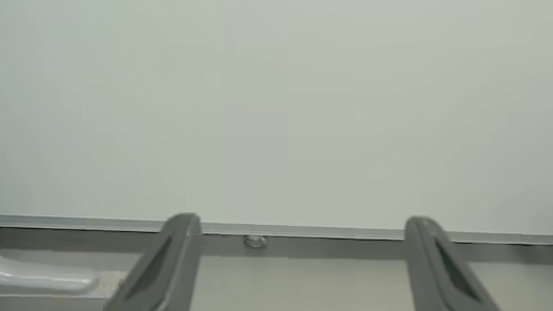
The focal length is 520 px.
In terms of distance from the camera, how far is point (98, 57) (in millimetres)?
569

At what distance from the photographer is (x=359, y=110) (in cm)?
63.4

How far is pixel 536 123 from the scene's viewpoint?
0.670m

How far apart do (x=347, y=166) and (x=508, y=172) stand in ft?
0.745

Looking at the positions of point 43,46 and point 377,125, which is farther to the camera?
point 377,125

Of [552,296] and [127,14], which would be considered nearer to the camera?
[127,14]

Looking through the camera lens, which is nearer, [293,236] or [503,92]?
[503,92]

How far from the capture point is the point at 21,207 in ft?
2.139

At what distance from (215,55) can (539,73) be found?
0.390 meters

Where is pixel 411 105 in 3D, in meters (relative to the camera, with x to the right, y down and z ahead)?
(0.166, -0.060, 0.639)

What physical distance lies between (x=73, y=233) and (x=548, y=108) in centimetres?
66.1

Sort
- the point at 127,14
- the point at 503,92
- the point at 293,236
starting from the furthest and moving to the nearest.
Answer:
the point at 293,236, the point at 503,92, the point at 127,14

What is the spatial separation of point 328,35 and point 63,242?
17.76 inches

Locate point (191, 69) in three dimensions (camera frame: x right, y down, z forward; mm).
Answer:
(-93, -93, 587)

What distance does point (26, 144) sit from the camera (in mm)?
610

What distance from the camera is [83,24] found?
550 mm

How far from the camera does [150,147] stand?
63.0 centimetres

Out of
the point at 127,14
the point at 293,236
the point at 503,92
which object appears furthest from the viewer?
the point at 293,236

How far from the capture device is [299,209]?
2.305 feet

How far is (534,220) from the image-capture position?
29.73 inches

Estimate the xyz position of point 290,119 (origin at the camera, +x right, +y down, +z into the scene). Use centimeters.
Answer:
(1.7, -4.2, 63.1)

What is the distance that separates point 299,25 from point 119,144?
252mm

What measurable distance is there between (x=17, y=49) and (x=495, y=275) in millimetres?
716
